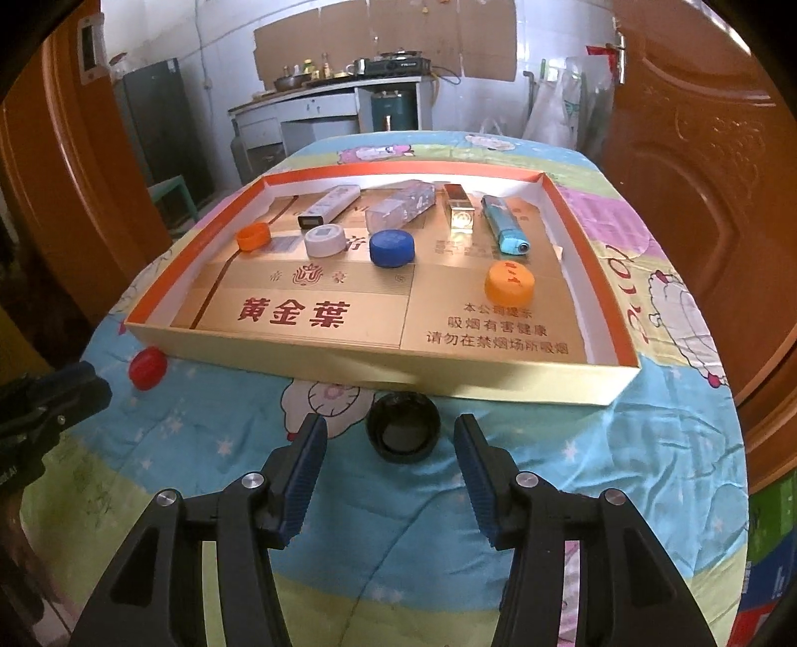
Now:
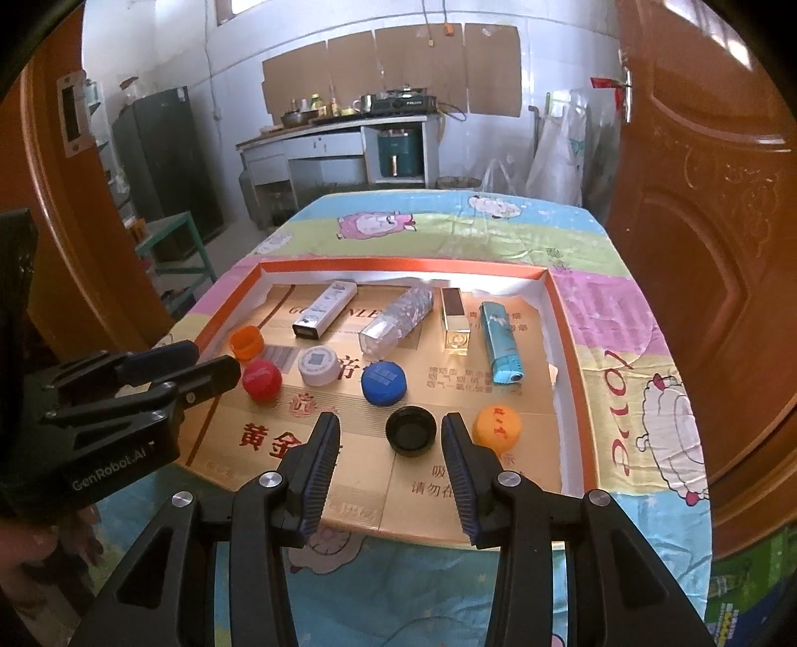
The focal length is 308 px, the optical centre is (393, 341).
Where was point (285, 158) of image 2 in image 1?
[277, 121]
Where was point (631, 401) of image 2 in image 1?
[637, 285]
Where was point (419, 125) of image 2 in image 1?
[413, 86]
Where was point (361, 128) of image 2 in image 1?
[355, 89]
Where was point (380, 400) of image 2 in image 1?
[389, 261]
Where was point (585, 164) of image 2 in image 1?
[579, 127]
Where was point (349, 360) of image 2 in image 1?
[355, 238]
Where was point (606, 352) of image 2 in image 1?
[607, 246]
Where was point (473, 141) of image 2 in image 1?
[467, 104]
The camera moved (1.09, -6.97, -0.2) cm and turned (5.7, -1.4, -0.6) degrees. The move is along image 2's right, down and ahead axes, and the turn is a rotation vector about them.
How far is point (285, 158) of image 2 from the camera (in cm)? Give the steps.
Match in image 1: (277, 121)
Lens distortion: too large to triangulate
Depth ≈ 150.1 cm
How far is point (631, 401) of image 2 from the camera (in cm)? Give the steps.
Match in image 1: (637, 285)
Lens distortion: too large to triangulate
Depth ≈ 17.9 cm
